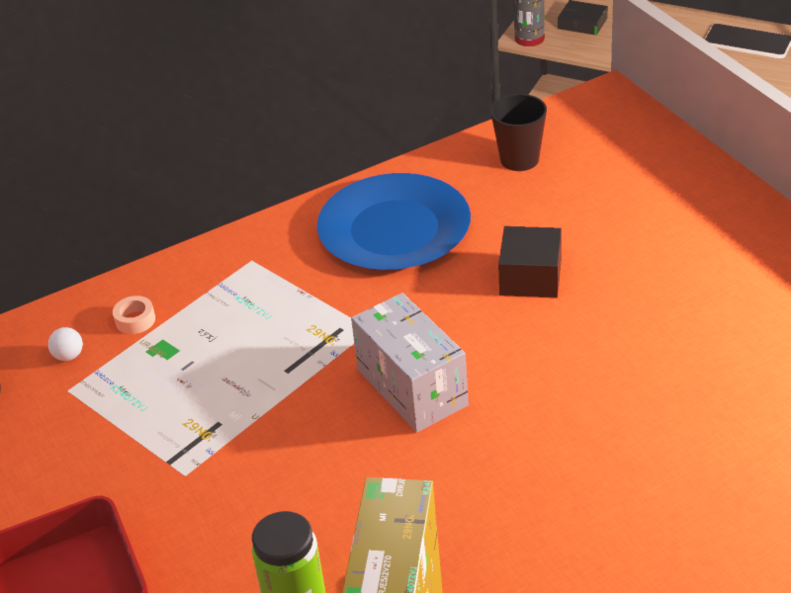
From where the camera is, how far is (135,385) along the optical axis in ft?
5.628

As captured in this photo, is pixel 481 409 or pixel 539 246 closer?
pixel 481 409

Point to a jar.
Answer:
[287, 554]

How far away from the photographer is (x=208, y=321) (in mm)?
1790

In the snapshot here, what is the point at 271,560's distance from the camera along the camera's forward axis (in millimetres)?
1361

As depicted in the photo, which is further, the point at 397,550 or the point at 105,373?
the point at 105,373

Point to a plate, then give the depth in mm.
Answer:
[394,220], 1904 mm

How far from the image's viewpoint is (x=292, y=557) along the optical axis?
1.360 meters

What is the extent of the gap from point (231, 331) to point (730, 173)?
689mm

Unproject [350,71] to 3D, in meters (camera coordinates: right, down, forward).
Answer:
(-0.113, -0.565, 3.690)

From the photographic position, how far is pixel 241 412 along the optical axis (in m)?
1.670

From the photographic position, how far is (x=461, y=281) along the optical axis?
181.2 centimetres

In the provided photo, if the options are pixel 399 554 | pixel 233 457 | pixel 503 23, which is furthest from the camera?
pixel 503 23

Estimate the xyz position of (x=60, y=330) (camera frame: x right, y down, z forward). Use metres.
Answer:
(-0.396, 0.040, 1.739)

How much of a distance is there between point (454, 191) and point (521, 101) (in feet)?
0.525

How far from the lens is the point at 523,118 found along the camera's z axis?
6.490ft

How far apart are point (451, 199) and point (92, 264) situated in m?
1.475

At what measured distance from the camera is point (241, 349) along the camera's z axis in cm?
174.9

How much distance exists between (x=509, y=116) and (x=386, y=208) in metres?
0.215
